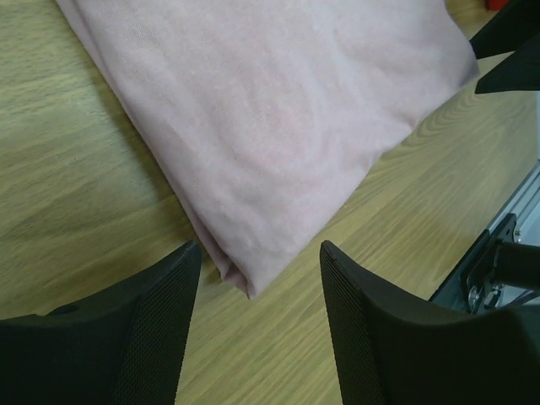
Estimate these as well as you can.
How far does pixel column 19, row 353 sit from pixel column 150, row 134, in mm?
118 millimetres
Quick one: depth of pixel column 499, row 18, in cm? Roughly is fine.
27 centimetres
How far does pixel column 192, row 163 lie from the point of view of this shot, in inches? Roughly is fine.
6 inches
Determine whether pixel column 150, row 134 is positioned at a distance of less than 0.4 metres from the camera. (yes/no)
yes
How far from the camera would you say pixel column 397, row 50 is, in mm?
250 millimetres
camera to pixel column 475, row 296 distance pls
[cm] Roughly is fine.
44 centimetres
